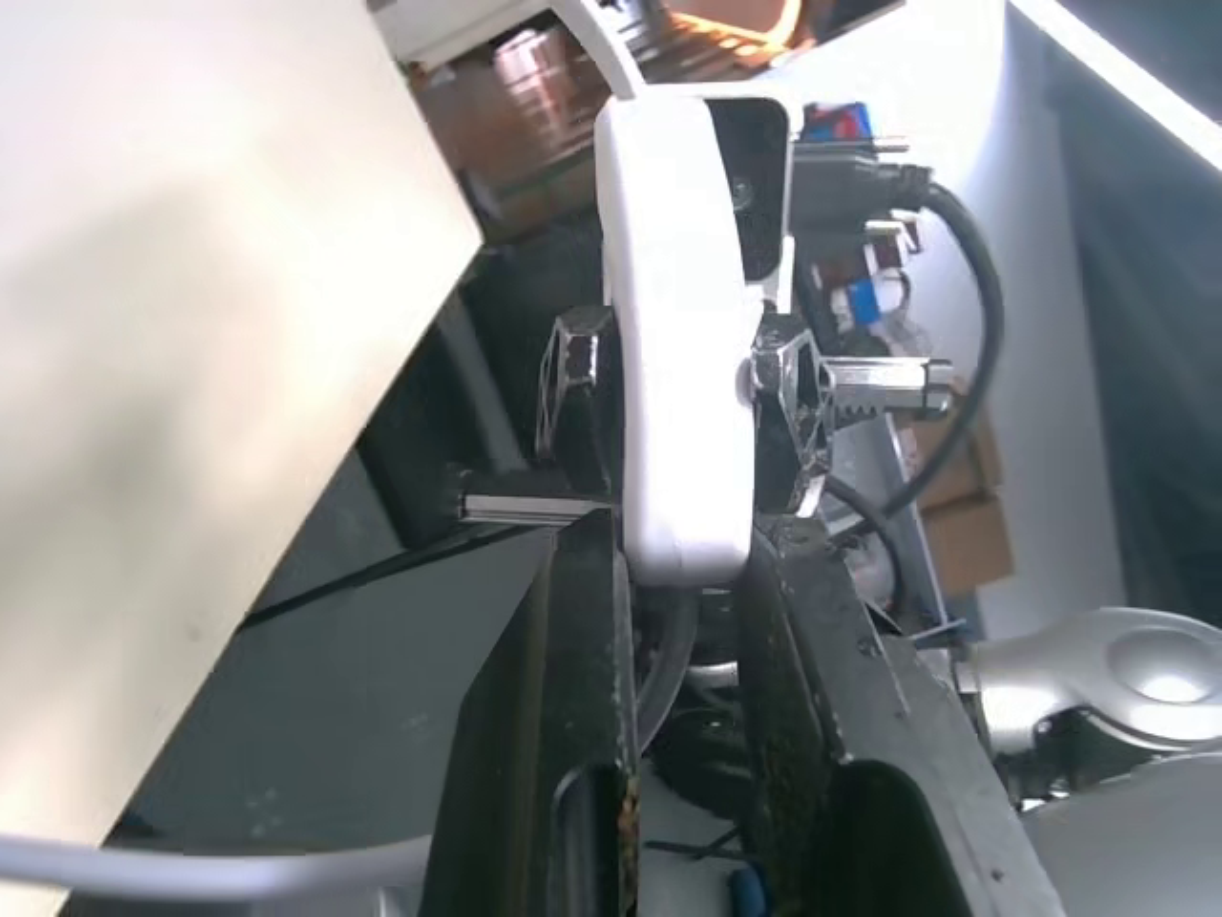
need width of the switch at (678, 344)
Report lengths in centimetres. Just the number. -> 1.6
What distance separates the switch at (678, 344) from the camera in centimetres? Just the number. -> 8.4
